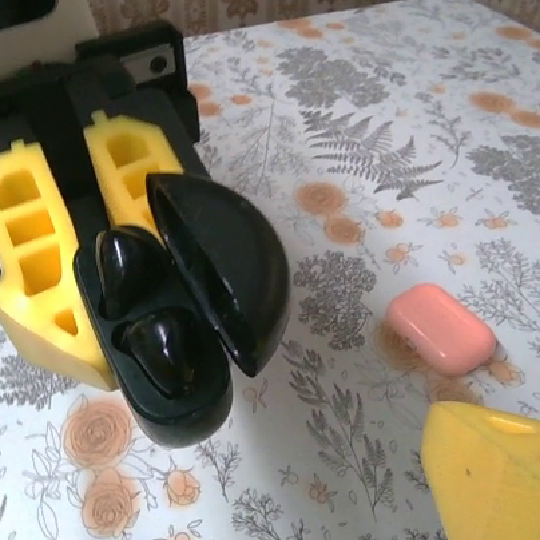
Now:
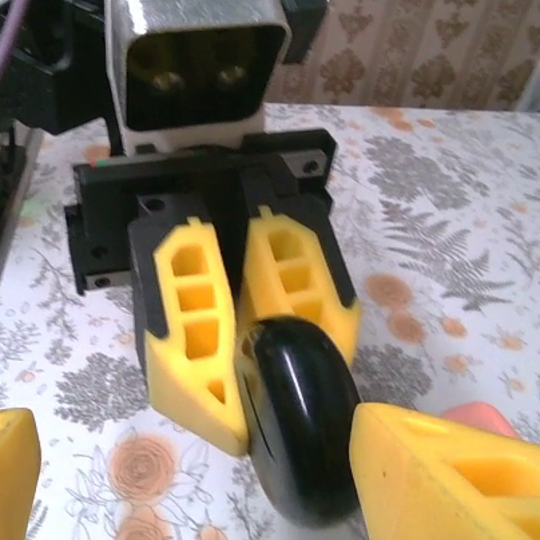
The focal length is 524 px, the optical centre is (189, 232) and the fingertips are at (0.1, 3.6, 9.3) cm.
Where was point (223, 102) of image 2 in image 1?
out of view
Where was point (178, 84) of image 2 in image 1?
out of view
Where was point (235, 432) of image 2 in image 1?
[94, 364]
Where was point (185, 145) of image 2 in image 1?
[8, 68]
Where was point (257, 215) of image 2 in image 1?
[90, 123]
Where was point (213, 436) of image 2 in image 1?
[81, 374]
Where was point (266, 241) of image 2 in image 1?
[104, 149]
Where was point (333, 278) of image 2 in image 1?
[184, 169]
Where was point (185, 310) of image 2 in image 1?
[18, 244]
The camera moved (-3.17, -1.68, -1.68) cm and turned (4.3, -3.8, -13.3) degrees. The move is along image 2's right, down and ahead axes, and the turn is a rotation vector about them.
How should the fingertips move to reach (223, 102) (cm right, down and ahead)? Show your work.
In image 1: out of view, so can't triangulate
Depth by eye: about 14.9 cm
Right of the camera = (x - centre x) * depth / focal length = (223 - 189) * 14.9 / 524 = 1.0 cm
Down from the camera = (y - centre y) * depth / focal length = (102 - 232) * 14.9 / 524 = -3.7 cm
From the fingertips = (right, down, depth) - fingertips = (1.0, -3.7, 14.9) - (0.1, 3.6, 9.3) = (0.9, -7.3, 5.6) cm
Between the fingers? no
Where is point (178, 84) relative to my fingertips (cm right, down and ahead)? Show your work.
In image 1: out of view, so can't triangulate
Depth by eye: about 13.8 cm
Right of the camera = (x - centre x) * depth / focal length = (178 - 189) * 13.8 / 524 = -0.3 cm
Down from the camera = (y - centre y) * depth / focal length = (84 - 232) * 13.8 / 524 = -3.9 cm
From the fingertips = (right, down, depth) - fingertips = (-0.3, -3.9, 13.8) - (0.1, 3.6, 9.3) = (-0.4, -7.5, 4.5) cm
Between the fingers? no
